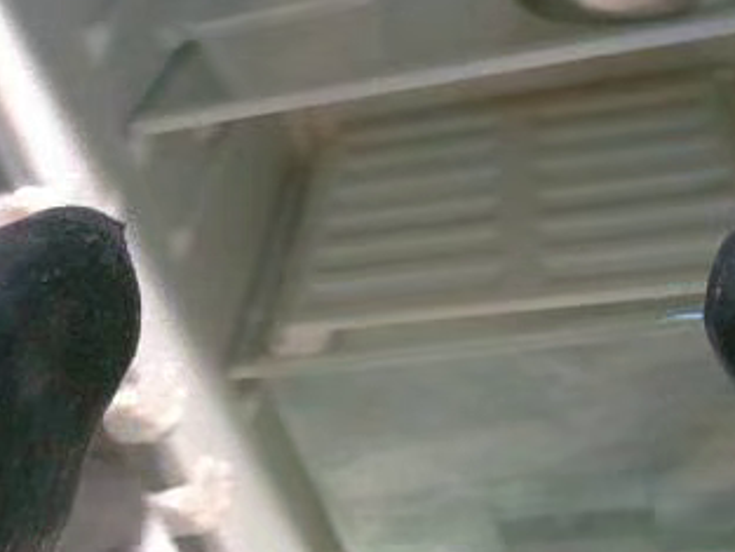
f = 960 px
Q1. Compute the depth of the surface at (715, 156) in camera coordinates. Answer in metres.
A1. 0.620 metres

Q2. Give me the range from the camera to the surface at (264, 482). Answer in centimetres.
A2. 64.2 centimetres

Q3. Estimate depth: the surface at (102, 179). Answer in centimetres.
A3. 47.7 centimetres

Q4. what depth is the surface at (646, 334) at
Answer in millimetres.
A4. 555 millimetres

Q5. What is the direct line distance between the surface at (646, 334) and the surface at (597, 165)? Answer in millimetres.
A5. 141 millimetres

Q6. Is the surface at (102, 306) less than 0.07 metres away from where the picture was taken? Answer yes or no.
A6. No

